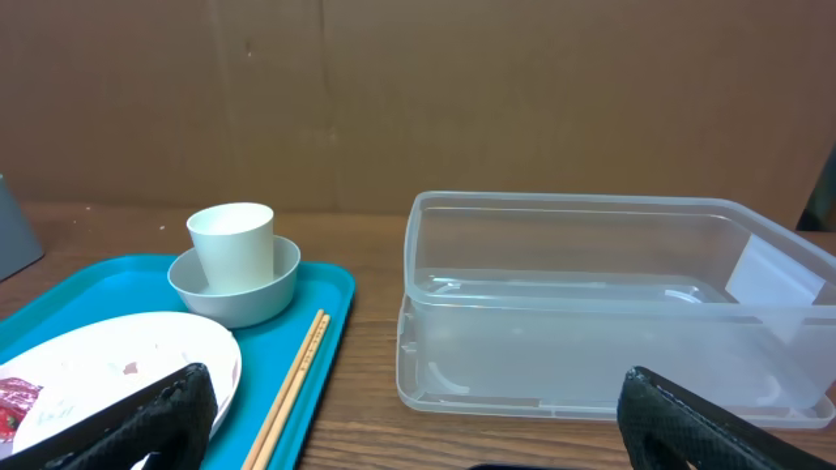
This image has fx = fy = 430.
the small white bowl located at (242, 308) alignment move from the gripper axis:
left: 0.151 meters, down: 0.141 meters
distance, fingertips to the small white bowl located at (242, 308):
0.312 meters
